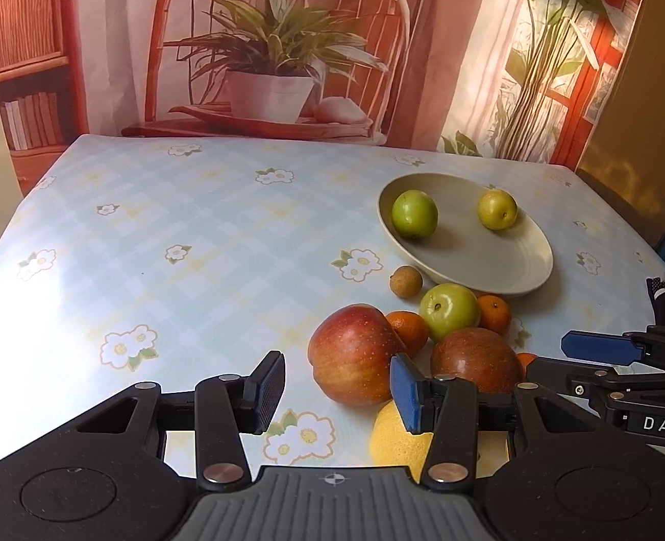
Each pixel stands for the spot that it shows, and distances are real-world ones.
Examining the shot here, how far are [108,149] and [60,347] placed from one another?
323 millimetres

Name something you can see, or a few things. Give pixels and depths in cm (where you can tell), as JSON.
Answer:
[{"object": "desk", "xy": [164, 241], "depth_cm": 33.6}, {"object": "small brown fruit", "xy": [404, 280], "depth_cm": 31.5}, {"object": "plate", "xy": [506, 272], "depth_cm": 36.7}, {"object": "green apple", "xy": [447, 309], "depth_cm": 27.4}, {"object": "red apple", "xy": [353, 353], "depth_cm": 21.9}, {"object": "lemon", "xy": [396, 438]}]

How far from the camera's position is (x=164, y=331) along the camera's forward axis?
26.8 cm

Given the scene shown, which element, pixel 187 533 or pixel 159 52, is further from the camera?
pixel 159 52

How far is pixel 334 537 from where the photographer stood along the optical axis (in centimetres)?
4.6

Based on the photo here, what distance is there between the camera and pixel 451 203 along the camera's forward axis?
43.8 cm

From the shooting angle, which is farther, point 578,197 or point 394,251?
point 578,197

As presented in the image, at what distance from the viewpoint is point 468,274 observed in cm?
35.7

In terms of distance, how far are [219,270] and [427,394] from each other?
0.821 ft

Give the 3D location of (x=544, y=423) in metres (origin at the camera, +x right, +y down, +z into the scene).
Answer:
(0.054, 0.039, 0.082)

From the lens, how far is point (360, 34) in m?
0.519

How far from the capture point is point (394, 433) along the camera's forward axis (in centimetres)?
19.7

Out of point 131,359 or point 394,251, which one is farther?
point 394,251

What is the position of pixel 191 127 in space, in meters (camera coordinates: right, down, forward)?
(-0.240, -0.243, 0.590)

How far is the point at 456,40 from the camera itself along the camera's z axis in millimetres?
545

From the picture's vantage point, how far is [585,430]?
0.222ft

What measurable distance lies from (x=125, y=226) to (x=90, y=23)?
38.0cm

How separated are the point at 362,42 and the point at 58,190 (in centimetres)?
48.8
